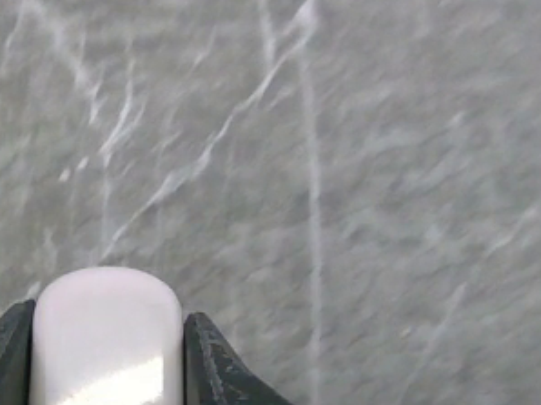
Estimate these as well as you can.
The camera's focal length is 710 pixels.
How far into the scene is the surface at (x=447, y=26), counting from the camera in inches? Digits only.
18.0

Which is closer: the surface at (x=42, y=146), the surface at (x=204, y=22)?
surface at (x=42, y=146)

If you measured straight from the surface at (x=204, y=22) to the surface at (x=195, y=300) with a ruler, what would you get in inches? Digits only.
6.0

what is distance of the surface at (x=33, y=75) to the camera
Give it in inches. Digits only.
12.7

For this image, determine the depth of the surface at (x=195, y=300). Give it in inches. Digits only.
12.4

